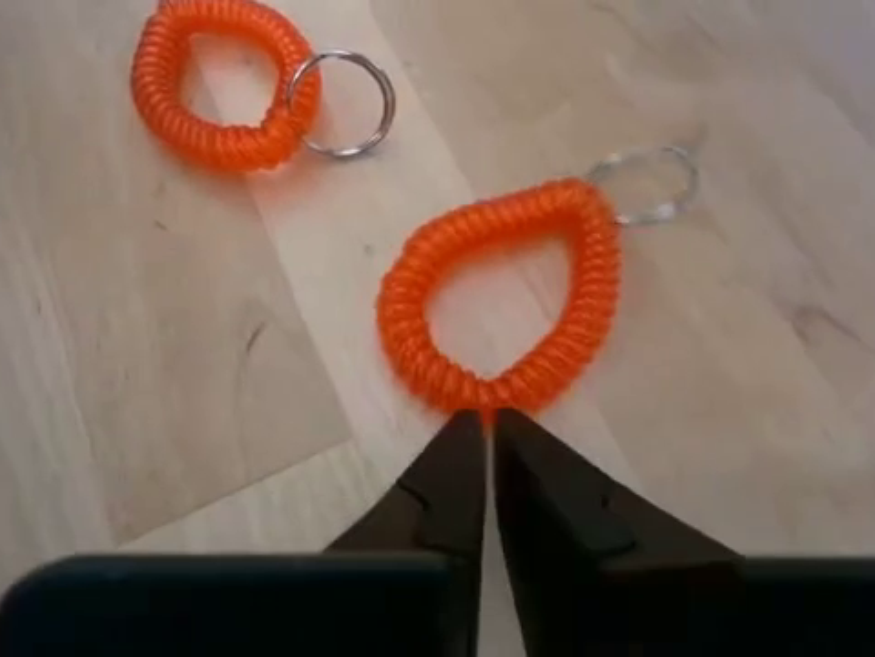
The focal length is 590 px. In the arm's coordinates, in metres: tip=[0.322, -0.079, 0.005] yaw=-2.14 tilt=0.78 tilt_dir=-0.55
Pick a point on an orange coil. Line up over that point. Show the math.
Orange coil: pixel (219, 146)
Spot straight below the gripper: (481, 441)
Error right in the picture ~ -0.057 m
Error up in the picture ~ 0.061 m
Picture right, in the arm's axes = (cos(yaw), sin(yaw)) = (cos(-2.14), sin(-2.14)) = (-0.539, -0.842)
Picture up, in the arm's axes = (-sin(yaw), cos(yaw)) = (0.842, -0.539)
Move = error right * picture right + error up * picture up = -0.057 * (-0.539, -0.842) + 0.061 * (0.842, -0.539) = (0.082, 0.015) m
Goal = tip + move = (0.322, -0.079) + (0.082, 0.015) = (0.404, -0.064) m
Distance to move = sqrt(0.082**2 + 0.015**2) = 0.083 m
Already lined up (within 0.02 m)? 0.083 >= 0.02, so no
